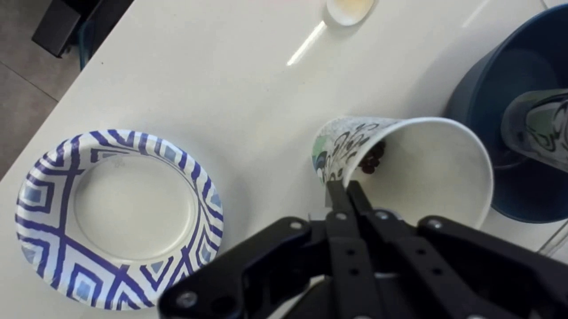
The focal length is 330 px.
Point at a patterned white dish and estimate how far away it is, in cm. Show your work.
Position in the image: (113, 276)
Edge pixels: (41, 276), (190, 156)
Size in the image = √((190 − 41)² + (276 − 156)²) = 191 px
Actual size ≈ 14.5 cm
Depth = focal length × actual size ÷ size in the image = 330 × 14.5 ÷ 191 = 25.1 cm
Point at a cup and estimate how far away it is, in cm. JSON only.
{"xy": [431, 177], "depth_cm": 21.3}
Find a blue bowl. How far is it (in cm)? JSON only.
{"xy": [523, 67], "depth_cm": 30.7}
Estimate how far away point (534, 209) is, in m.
0.291
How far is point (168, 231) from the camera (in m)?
0.291
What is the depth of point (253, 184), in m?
0.296
